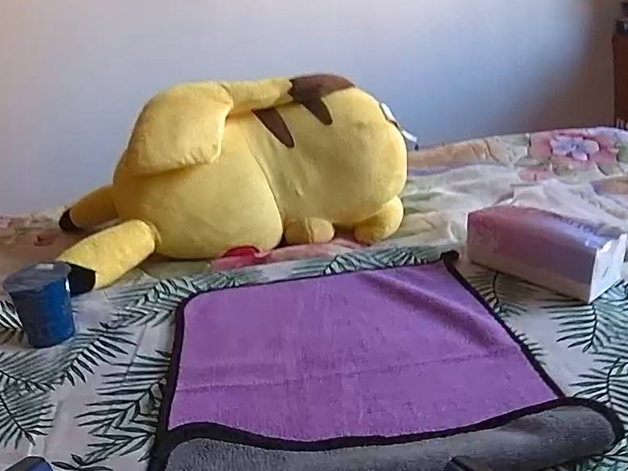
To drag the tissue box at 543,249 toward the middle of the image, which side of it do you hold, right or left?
Left.
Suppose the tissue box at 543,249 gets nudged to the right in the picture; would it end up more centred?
No.
